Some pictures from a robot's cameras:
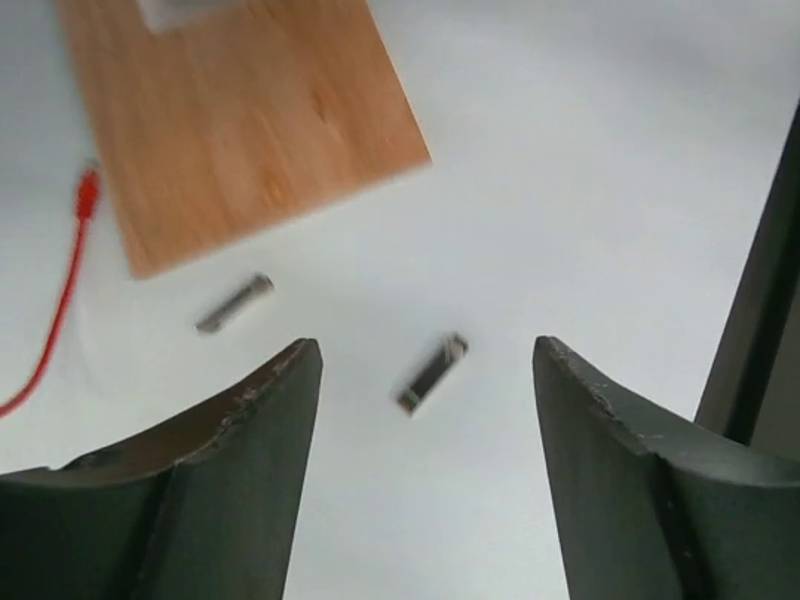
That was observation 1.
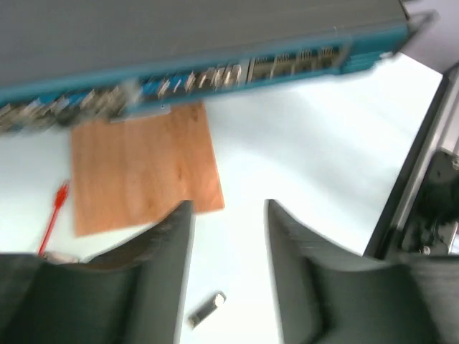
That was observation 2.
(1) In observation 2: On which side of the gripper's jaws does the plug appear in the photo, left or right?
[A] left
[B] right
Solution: A
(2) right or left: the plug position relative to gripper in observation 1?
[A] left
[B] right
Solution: A
